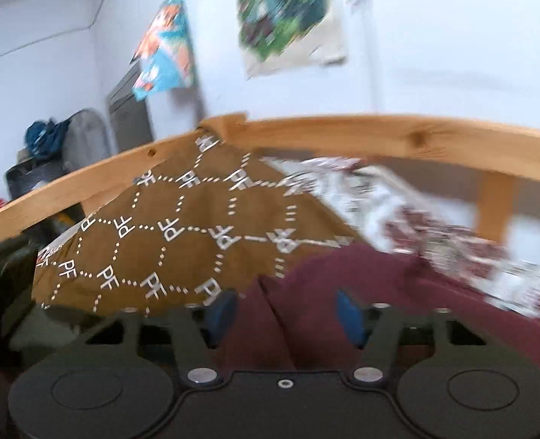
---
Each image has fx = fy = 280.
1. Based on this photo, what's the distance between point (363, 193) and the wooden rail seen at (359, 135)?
86 mm
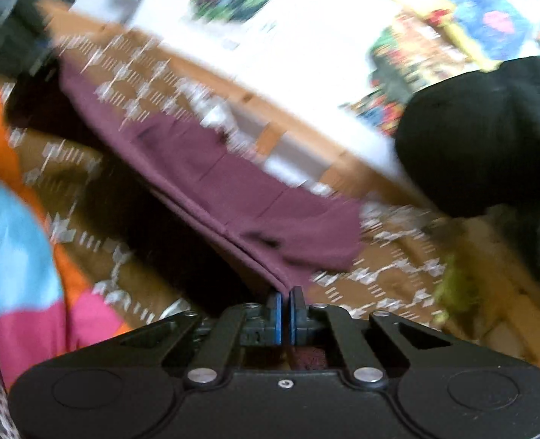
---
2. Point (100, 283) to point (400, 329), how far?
219 mm
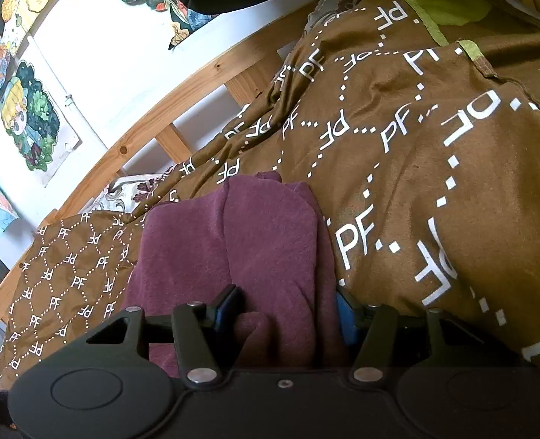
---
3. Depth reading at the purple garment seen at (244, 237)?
164 mm
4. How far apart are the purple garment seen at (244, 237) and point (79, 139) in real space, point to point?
722 mm
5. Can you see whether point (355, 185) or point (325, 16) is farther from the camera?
Point (325, 16)
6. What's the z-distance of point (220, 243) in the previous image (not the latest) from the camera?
154 mm
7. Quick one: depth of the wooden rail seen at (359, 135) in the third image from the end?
373 mm
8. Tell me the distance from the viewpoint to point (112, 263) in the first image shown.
325 mm
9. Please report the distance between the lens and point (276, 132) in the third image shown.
308 mm
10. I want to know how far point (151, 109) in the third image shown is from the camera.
532 mm
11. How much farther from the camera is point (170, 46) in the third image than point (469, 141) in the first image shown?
253 mm
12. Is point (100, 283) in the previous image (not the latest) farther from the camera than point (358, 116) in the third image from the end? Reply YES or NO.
NO
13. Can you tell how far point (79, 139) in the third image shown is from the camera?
623 mm
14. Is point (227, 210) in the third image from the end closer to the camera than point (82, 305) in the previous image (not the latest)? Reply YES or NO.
NO
